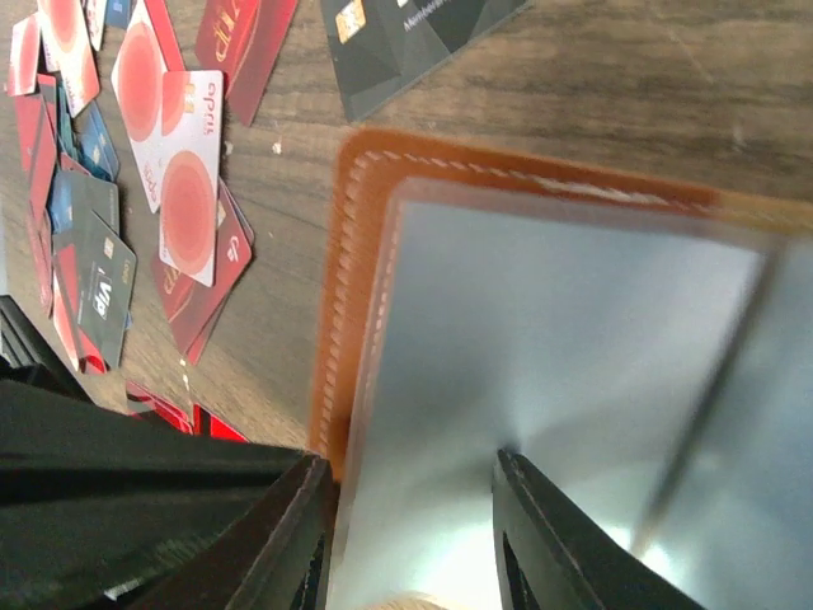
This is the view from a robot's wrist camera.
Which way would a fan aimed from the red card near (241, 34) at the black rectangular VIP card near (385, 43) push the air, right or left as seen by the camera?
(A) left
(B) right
B
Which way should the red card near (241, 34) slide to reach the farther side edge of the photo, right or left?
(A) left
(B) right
B
